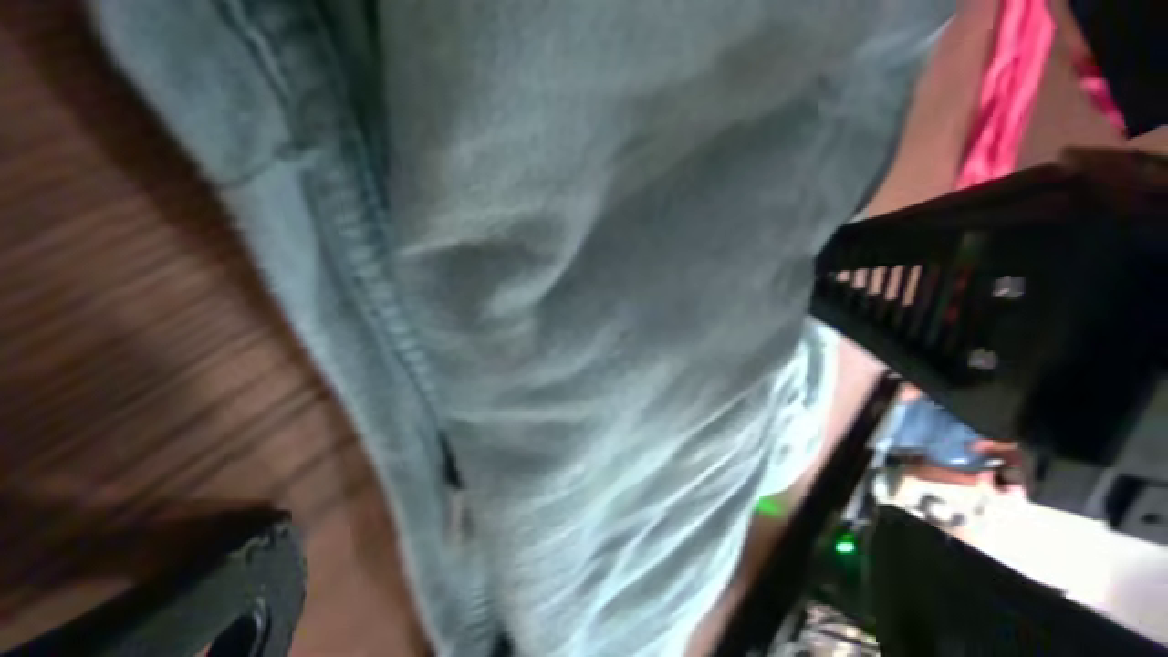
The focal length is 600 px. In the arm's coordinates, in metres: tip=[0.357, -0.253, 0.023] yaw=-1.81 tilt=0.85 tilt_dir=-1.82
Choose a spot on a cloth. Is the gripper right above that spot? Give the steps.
Cloth: pixel (541, 183)
Where the gripper would land: (508, 489)
Error right in the image: about 0.010 m
Error up in the image: about 0.053 m
Image right, in the arm's axes = (cos(yaw), sin(yaw)) = (cos(-1.81), sin(-1.81)) = (-0.237, -0.972)
Image up, in the arm's axes = (-sin(yaw), cos(yaw)) = (0.972, -0.237)
Move = error right * image right + error up * image up = 0.010 * (-0.237, -0.972) + 0.053 * (0.972, -0.237) = (0.049, -0.022) m
New position = tip + move = (0.357, -0.253) + (0.049, -0.022) = (0.406, -0.275) m
Distance to move = sqrt(0.049^2 + (-0.022)^2) = 0.054 m
Lined up (within 0.02 m)? 0.054 >= 0.02, so no
